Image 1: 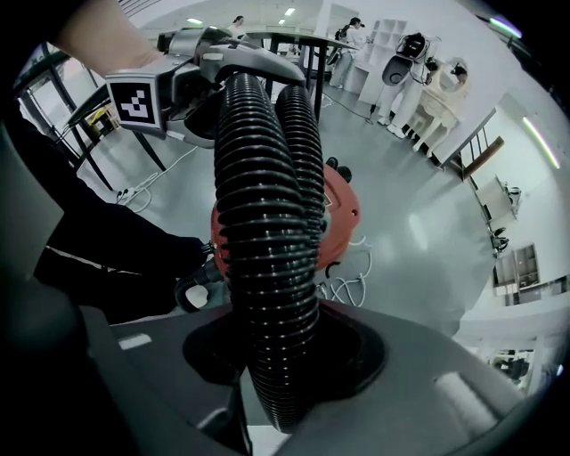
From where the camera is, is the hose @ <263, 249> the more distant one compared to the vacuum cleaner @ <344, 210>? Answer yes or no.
No.
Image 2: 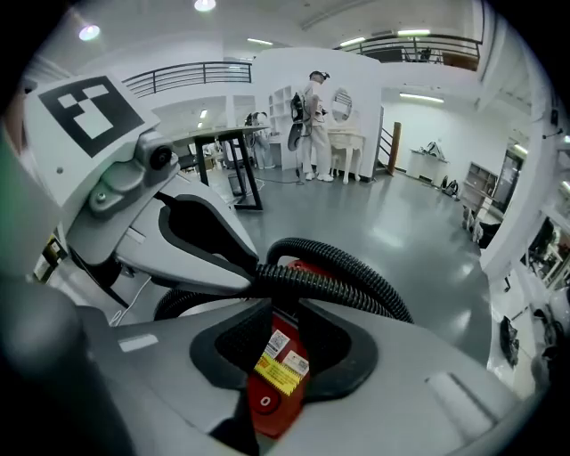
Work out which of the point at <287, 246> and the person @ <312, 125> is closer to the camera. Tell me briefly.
The point at <287, 246>.
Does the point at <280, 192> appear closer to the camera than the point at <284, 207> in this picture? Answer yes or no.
No.
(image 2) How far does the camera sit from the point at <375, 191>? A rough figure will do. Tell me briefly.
It's roughly 1.73 metres from the lens.
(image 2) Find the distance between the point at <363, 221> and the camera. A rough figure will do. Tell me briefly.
Somewhere near 1.13 metres.
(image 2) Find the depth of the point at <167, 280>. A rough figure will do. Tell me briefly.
I'd say 0.08 metres.
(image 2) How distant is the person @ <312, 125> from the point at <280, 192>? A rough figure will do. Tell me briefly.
roughly 1.13 metres
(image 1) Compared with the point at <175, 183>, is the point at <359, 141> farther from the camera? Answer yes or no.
Yes.
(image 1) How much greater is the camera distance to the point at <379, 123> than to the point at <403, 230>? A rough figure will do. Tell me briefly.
0.63 metres farther.
